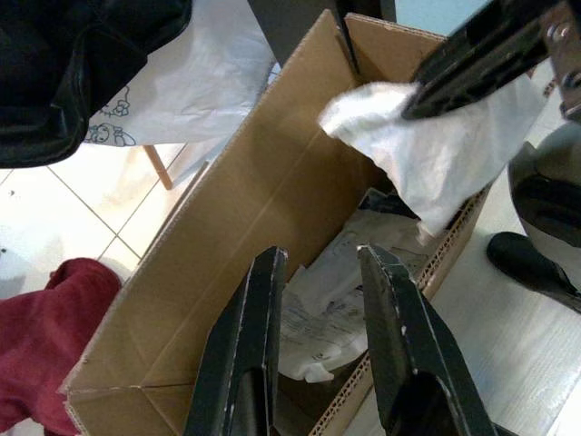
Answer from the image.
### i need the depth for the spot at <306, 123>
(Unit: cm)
Roughly 39 cm.

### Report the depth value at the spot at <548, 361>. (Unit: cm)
I'd estimate 53 cm.

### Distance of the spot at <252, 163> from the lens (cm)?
The depth is 36 cm.

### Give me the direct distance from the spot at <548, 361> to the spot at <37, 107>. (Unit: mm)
774 mm or so.

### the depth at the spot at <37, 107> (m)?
The depth is 0.46 m.

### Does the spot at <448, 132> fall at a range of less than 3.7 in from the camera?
No.

